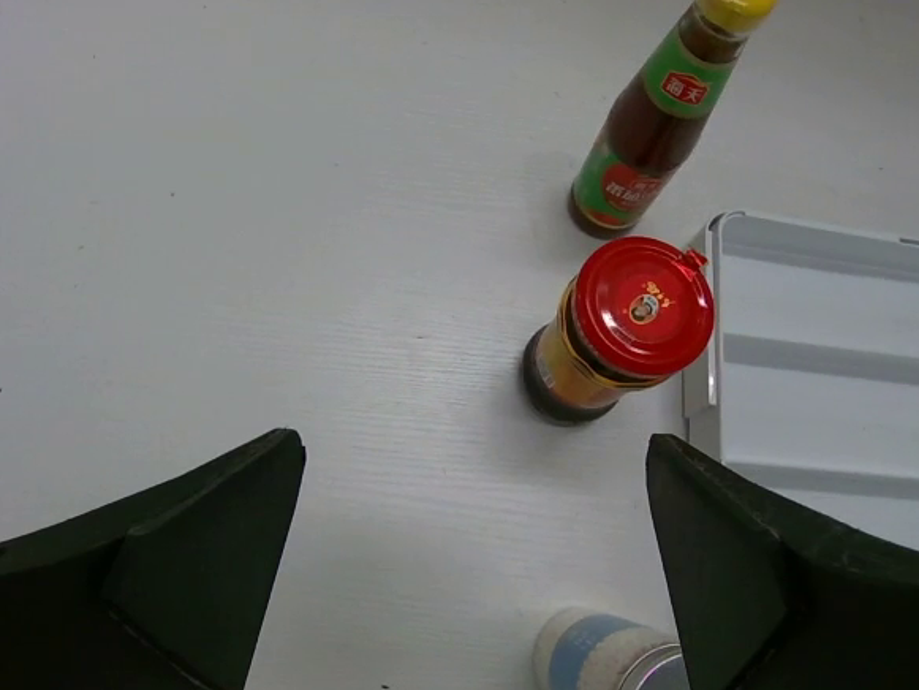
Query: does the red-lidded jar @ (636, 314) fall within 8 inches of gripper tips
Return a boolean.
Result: true
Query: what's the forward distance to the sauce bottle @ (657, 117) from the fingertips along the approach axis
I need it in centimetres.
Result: Close to 23 centimetres.
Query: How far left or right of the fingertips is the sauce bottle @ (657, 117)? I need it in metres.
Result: 0.09 metres to the right, roughly.
